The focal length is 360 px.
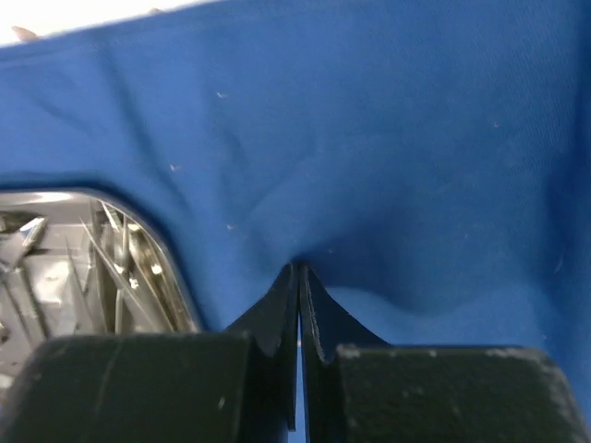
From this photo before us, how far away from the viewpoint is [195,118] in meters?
0.122

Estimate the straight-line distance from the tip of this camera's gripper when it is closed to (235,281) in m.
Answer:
0.028

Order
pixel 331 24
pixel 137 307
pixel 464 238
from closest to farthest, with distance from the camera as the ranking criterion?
pixel 331 24 → pixel 464 238 → pixel 137 307

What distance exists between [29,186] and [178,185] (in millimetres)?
68

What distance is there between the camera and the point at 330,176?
0.123 metres

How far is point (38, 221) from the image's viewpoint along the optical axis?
6.21 inches

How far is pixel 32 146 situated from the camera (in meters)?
0.141

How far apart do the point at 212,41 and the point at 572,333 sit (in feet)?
0.533

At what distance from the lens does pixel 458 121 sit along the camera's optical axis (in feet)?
0.347

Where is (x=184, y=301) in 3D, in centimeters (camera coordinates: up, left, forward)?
(-3.3, 5.3, 16.0)

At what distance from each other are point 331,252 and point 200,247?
54 mm

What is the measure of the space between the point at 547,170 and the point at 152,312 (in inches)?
6.47

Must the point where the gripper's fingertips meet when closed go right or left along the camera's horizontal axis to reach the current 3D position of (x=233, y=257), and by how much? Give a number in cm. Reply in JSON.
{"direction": "left", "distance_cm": 2.7}

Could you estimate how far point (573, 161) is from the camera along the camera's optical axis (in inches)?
4.11

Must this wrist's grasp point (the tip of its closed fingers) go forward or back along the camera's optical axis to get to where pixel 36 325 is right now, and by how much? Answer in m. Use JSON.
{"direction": "forward", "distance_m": 0.038}

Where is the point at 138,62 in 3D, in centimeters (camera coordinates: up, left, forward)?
(5.4, 5.3, 11.7)

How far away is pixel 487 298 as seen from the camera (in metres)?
0.135

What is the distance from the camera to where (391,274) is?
0.451 ft

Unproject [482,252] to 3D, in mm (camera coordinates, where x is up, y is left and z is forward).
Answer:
(-9, -63, 126)

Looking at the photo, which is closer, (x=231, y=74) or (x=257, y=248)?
(x=231, y=74)

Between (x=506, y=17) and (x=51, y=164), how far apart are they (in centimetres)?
16.2

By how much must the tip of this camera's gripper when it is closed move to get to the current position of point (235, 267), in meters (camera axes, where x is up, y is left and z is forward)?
(0.001, 0.027, 0.001)

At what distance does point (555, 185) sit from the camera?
0.360 feet

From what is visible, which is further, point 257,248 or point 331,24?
point 257,248

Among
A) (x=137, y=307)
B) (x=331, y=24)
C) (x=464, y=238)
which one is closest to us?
(x=331, y=24)

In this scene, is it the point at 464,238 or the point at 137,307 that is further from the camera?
the point at 137,307
